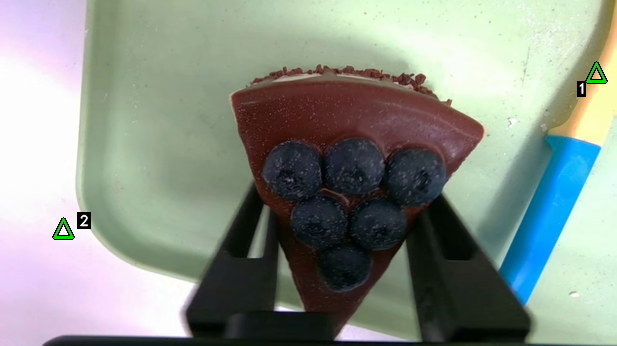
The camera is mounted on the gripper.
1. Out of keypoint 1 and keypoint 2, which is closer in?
keypoint 1
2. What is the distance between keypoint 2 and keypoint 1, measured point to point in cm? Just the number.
23.5
